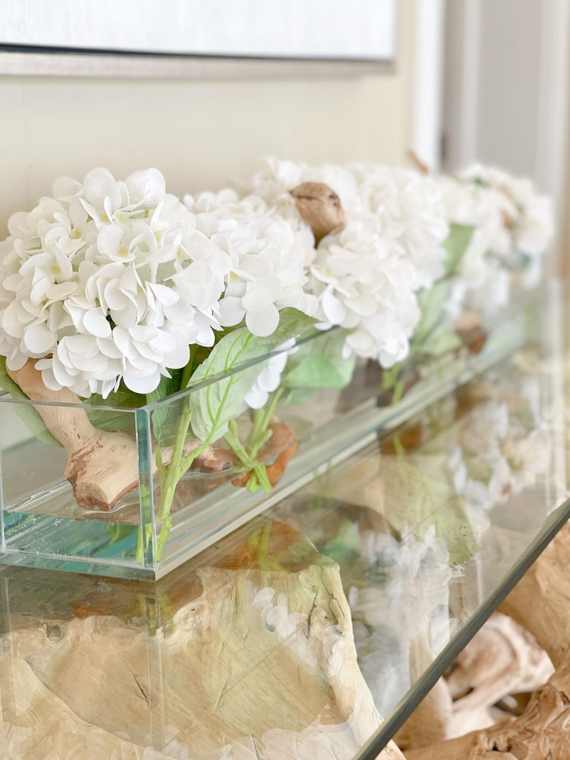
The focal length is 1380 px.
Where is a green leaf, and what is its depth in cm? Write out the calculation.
Location: (237, 383)
Opposite edges: (161, 442), (293, 309)
Apparent span = √((293 − 161)² + (442 − 309)²) = 187 px
Real span ≈ 14.1 cm
Depth = focal length × real span / apparent span = 1380 × 14.1 / 187 = 104.1 cm
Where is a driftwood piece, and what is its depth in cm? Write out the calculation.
Location: (100, 447)
Opposite edges: (7, 370), (228, 468)
Apparent span = √((228 − 7)² + (468 − 370)²) = 242 px
Real span ≈ 17.2 cm
Depth = focal length × real span / apparent span = 1380 × 17.2 / 242 = 98.1 cm
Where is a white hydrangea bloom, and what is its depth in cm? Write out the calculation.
Location: (256, 258)
Opposite edges: (222, 192), (276, 327)
Apparent span = √((276 − 222)² + (327 − 192)²) = 145 px
Real span ≈ 10.7 cm
Depth = focal length × real span / apparent span = 1380 × 10.7 / 145 = 101.8 cm
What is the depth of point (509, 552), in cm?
104.1
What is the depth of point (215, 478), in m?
1.071
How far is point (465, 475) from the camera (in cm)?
121.1
